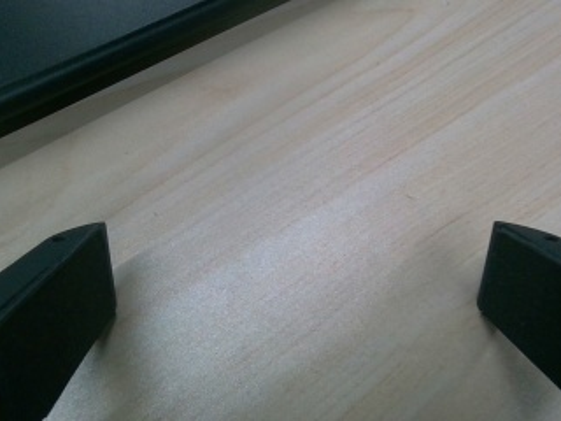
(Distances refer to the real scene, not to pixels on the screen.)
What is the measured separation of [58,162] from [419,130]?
133mm

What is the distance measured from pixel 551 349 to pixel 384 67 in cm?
12.1

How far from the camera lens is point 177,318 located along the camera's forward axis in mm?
111

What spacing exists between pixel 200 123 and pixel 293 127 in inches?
1.38

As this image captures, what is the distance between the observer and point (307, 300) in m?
0.115

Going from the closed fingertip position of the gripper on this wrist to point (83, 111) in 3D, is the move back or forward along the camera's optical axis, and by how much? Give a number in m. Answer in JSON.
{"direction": "forward", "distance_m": 0.030}

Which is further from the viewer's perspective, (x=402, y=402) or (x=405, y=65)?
(x=405, y=65)

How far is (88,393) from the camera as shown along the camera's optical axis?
8.5 cm

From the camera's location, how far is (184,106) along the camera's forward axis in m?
0.146

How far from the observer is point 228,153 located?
137 mm

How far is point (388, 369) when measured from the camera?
0.108m

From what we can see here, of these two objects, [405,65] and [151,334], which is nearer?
[151,334]

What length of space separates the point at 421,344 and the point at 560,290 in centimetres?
4.8

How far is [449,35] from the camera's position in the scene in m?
0.171

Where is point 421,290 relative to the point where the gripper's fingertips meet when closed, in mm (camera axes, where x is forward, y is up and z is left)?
(4, -17, -40)

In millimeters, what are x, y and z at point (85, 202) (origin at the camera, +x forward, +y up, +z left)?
(124, 3, 66)

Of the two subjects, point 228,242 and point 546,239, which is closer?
point 546,239

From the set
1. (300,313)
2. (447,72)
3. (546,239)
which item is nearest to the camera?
(546,239)

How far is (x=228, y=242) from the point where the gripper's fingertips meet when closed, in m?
0.021

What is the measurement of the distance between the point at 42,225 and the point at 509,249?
4.99 inches

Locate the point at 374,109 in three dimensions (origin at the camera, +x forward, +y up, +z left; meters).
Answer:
(0.149, 0.039, -0.036)

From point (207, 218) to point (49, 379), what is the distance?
6.8cm

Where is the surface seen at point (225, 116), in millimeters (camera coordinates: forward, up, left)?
(145, 36, 21)

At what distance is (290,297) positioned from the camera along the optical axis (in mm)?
115

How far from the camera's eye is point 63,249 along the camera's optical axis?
7.3cm

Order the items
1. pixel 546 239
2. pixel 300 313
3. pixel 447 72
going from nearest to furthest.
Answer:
pixel 546 239 < pixel 300 313 < pixel 447 72

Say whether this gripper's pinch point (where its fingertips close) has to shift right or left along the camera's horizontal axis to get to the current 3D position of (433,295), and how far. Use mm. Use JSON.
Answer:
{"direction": "right", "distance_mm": 43}
